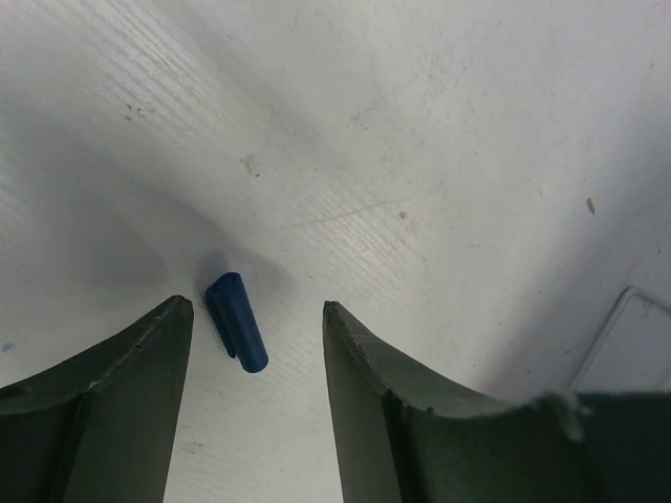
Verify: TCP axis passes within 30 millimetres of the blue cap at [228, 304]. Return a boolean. True
